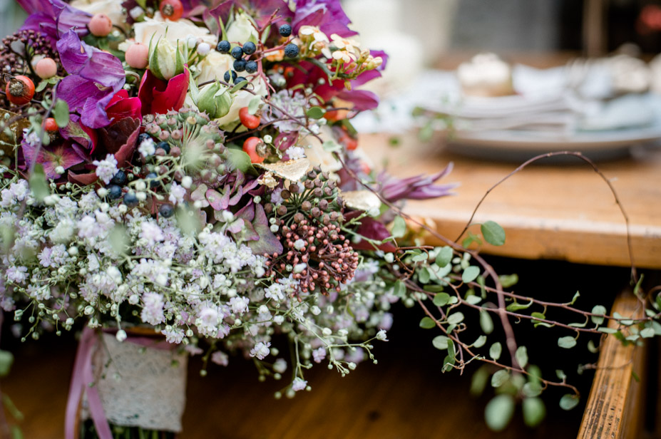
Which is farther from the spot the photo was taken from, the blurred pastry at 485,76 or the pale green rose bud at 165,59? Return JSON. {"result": "blurred pastry"}
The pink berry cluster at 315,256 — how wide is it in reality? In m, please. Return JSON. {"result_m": 0.040}
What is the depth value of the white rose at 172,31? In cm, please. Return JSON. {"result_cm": 40.2}
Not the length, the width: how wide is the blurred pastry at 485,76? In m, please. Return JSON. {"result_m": 0.053}
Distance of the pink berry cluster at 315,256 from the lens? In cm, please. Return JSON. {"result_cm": 39.0}
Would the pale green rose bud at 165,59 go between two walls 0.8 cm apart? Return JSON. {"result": false}
